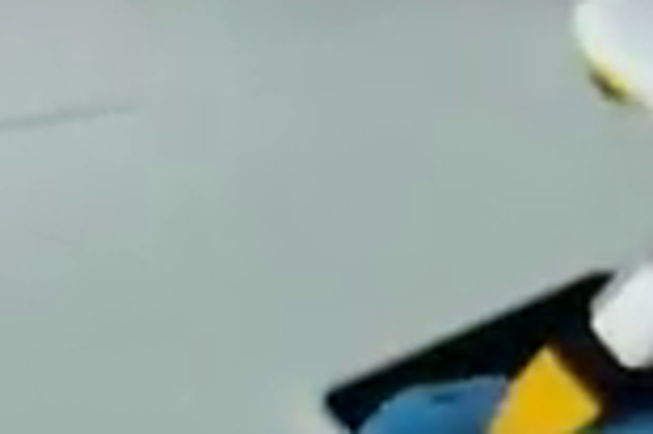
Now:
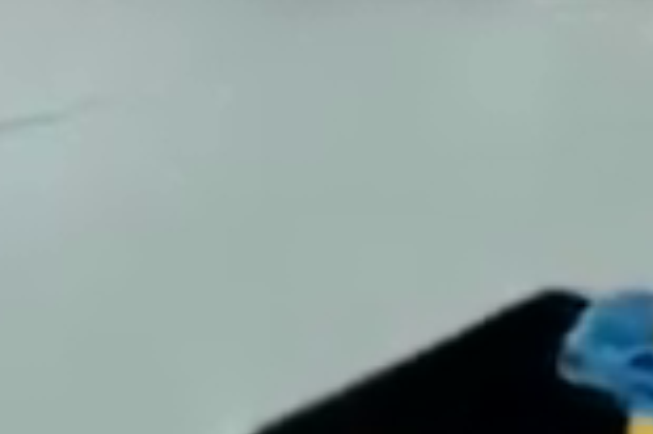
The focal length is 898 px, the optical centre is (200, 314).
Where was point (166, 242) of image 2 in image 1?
[238, 220]
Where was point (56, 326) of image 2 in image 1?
[139, 294]
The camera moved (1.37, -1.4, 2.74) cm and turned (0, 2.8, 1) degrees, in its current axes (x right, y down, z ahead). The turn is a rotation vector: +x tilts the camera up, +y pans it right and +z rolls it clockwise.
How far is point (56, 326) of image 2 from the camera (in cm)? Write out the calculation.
In image 1: (139, 294)
Lens distortion: small
With the camera's turn undone = (139, 294) rotated by (0, -2.8, -1) degrees = (94, 295)
Disparity in x = 94 - 56 = 38 px
Pixels from centre = 94 - 200 = -106 px
Depth = (focal length * move right - pixels from centre * move ahead) / disparity = (898 * 1.37 - (-106) * 2.74) / 38 = (1230.26 - (-290.44)) / 38 = 1520.7 / 38 = 40.0 cm
